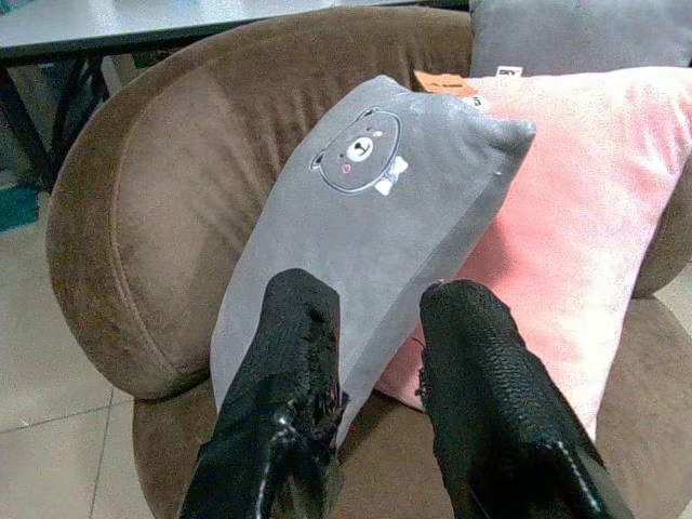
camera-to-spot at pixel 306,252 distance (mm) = 360
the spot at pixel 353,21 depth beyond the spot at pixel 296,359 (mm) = 605
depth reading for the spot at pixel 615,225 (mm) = 387
